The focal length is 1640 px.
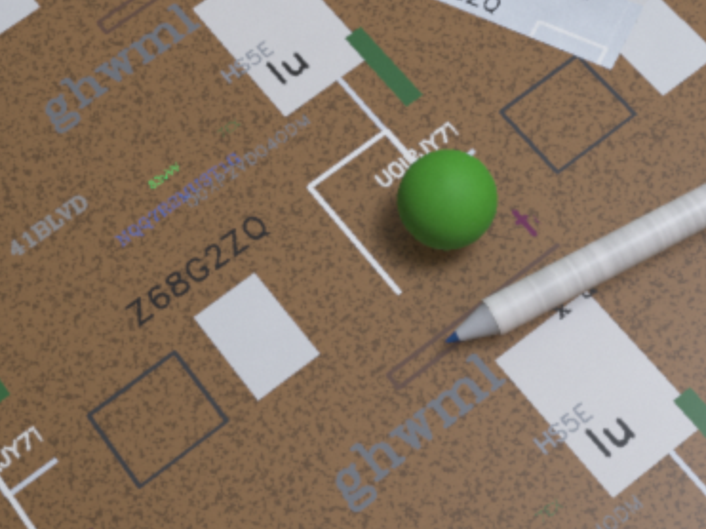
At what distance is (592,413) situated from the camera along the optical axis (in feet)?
2.067

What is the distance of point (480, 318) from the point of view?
63.5 centimetres

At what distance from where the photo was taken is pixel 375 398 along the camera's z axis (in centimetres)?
64.1

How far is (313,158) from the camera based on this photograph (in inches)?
26.88

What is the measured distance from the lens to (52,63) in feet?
2.337

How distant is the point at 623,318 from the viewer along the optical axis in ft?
2.110

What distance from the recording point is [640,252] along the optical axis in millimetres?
639
